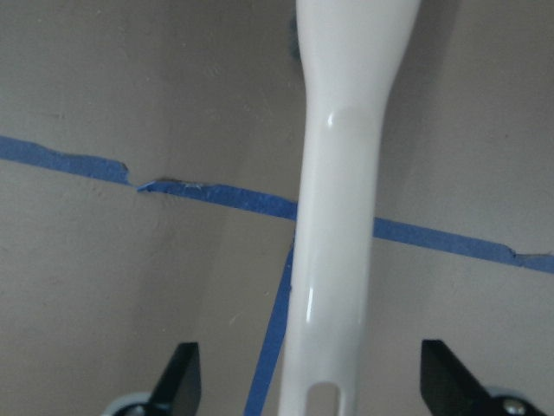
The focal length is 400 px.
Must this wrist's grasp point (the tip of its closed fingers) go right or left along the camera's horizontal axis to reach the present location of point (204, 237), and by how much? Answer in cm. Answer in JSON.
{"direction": "left", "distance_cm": 4.7}

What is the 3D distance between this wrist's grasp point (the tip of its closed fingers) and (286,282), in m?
0.045

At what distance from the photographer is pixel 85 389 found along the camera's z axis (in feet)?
0.694

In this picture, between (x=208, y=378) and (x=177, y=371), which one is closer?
(x=177, y=371)

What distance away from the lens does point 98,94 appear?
0.167 metres

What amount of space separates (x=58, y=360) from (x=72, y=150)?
4.33 inches

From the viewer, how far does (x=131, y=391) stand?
0.214 meters

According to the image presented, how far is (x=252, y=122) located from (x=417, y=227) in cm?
9.3

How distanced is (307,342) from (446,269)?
111mm

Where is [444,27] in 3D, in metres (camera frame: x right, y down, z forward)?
(0.069, -0.075, 0.166)

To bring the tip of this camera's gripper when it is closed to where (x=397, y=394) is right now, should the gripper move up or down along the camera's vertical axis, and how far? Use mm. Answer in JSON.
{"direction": "down", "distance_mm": 47}

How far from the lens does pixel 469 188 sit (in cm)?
19.0

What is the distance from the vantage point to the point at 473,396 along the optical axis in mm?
111

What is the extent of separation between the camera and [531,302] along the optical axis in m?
0.213

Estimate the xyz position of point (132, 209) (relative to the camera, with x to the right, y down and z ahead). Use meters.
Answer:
(-0.066, 0.000, 0.183)

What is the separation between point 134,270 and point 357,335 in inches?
4.55

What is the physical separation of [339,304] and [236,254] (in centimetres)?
8.2

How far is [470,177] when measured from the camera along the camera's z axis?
0.617 ft

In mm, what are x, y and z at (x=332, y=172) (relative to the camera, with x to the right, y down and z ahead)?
(17, -11, 123)

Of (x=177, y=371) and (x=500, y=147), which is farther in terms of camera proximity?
(x=500, y=147)

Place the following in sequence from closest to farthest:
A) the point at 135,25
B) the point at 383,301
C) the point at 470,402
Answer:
1. the point at 470,402
2. the point at 135,25
3. the point at 383,301

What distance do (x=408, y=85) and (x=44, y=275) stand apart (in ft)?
0.615

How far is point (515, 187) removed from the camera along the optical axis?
0.628ft

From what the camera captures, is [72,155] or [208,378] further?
[208,378]

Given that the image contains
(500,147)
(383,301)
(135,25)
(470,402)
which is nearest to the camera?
(470,402)

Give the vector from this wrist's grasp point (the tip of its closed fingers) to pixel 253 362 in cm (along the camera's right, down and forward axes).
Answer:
(-2.5, 2.4, 5.3)

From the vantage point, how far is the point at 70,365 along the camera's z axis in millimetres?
206
